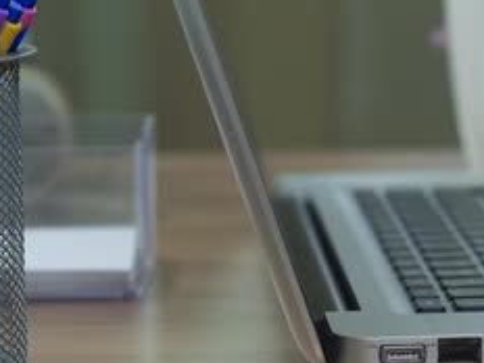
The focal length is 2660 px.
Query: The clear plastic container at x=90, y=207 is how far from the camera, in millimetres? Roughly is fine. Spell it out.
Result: Nine hundred sixty-four millimetres
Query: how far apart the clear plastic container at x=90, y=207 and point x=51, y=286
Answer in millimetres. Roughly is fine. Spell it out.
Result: Eighty-eight millimetres
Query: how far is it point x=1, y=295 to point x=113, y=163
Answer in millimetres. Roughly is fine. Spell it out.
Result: Two hundred twenty-four millimetres
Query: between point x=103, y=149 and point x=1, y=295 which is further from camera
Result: Point x=103, y=149
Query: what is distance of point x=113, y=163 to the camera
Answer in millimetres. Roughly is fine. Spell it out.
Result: Nine hundred sixty-seven millimetres
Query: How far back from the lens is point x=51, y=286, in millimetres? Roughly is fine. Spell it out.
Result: Eight hundred seventy-nine millimetres
